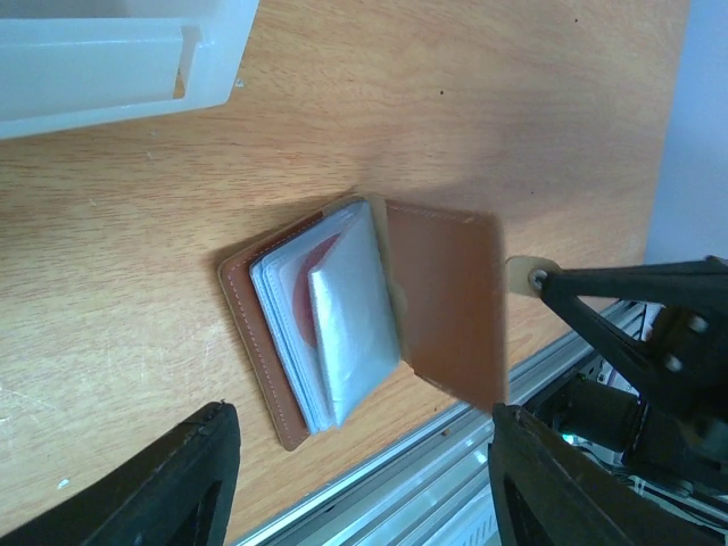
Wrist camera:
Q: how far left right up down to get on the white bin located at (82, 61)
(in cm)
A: left: 6.2 centimetres, then up: 7.1 centimetres
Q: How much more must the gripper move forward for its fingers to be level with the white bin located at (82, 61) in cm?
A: 3.4 centimetres
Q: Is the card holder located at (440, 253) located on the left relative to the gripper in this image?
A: nope
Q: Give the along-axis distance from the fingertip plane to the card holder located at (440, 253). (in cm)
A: 10.4 centimetres
